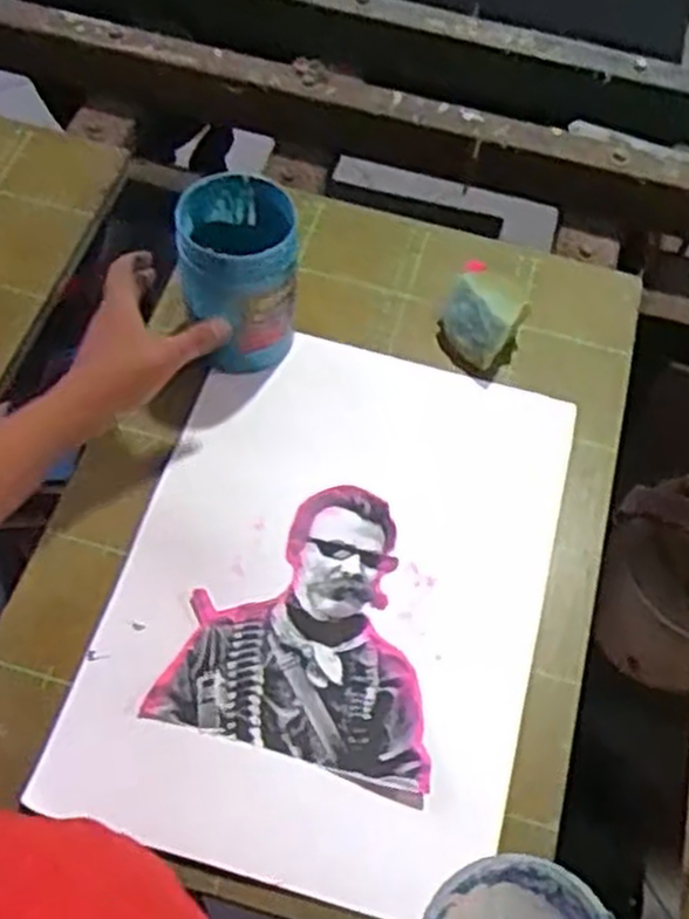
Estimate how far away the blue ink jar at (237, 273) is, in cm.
70.7
